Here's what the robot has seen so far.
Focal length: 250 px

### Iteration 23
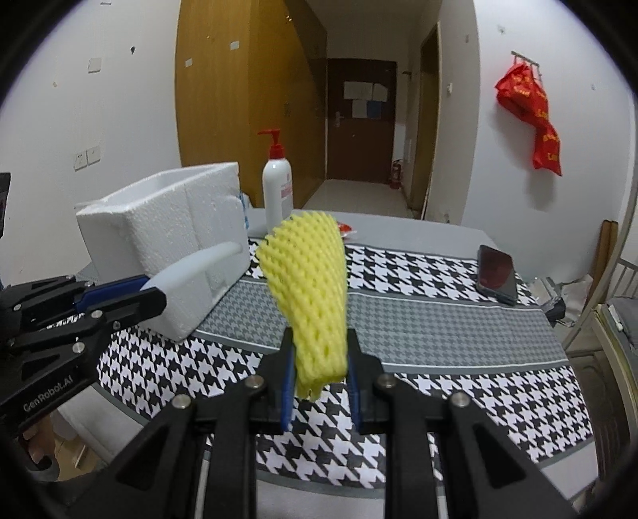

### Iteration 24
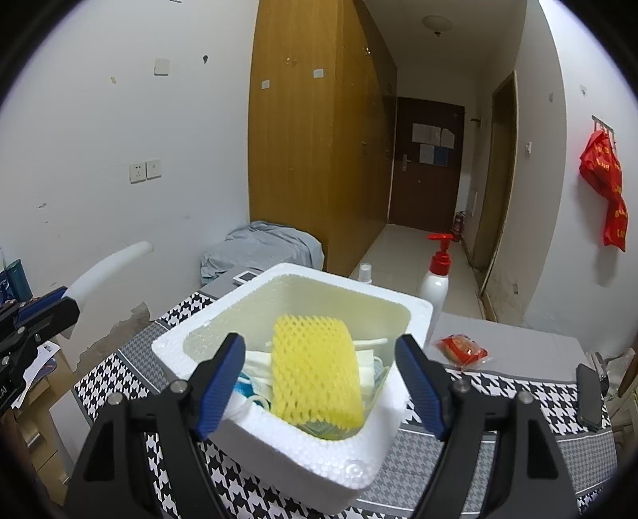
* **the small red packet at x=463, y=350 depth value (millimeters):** 331
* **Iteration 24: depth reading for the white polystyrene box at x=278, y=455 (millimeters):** 94
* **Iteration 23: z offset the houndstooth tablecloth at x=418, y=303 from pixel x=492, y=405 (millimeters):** 130
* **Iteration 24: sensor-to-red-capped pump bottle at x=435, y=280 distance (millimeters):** 292
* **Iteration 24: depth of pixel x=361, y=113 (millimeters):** 1536
